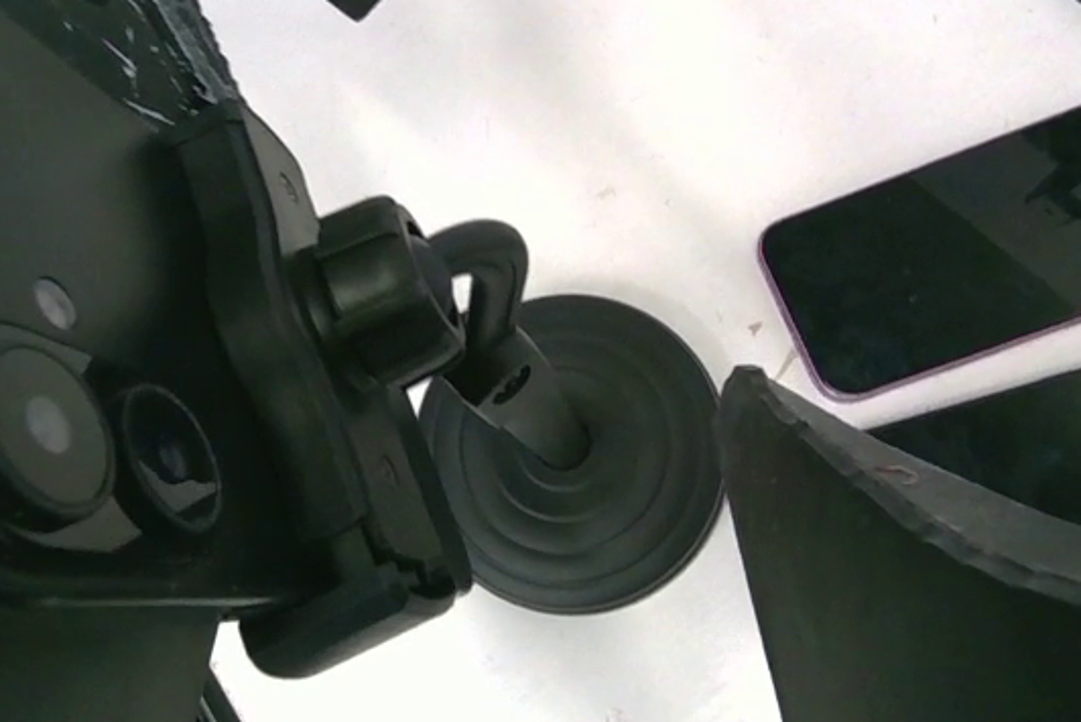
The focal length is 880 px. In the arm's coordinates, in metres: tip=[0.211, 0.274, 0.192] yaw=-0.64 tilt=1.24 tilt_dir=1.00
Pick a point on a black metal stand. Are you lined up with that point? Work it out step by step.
Black metal stand: pixel (604, 458)
Spot straight below the gripper: (493, 389)
Error right in the picture: about 0.001 m
Error up in the picture: about 0.013 m (as if seen from straight overhead; perspective puts the point's pixel below the landing spot)
Picture right, in the arm's axes = (cos(yaw), sin(yaw)) = (cos(-0.64), sin(-0.64)) = (0.802, -0.597)
Picture up, in the arm's axes = (-sin(yaw), cos(yaw)) = (0.597, 0.802)
Move = error right * picture right + error up * picture up = 0.001 * (0.802, -0.597) + 0.013 * (0.597, 0.802) = (0.009, 0.010) m
Goal = tip + move = (0.211, 0.274) + (0.009, 0.010) = (0.220, 0.284) m
Length of the move = sqrt(0.009^2 + 0.010^2) = 0.013 m
Lined up (within 0.02 m)? 0.013 < 0.02, so yes
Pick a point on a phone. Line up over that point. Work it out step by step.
Phone: pixel (1071, 216)
Spot straight below the gripper: (493, 389)
Error right in the picture: about 0.167 m
Error up in the picture: about 0.091 m
Picture right, in the arm's axes = (cos(yaw), sin(yaw)) = (cos(-0.64), sin(-0.64)) = (0.802, -0.597)
Picture up, in the arm's axes = (-sin(yaw), cos(yaw)) = (0.597, 0.802)
Move = error right * picture right + error up * picture up = 0.167 * (0.802, -0.597) + 0.091 * (0.597, 0.802) = (0.188, -0.027) m
Goal = tip + move = (0.211, 0.274) + (0.188, -0.027) = (0.399, 0.247) m
Length of the move = sqrt(0.188^2 + (-0.027)^2) = 0.190 m
Lined up to begin with (within 0.02 m)? 0.190 >= 0.02, so no
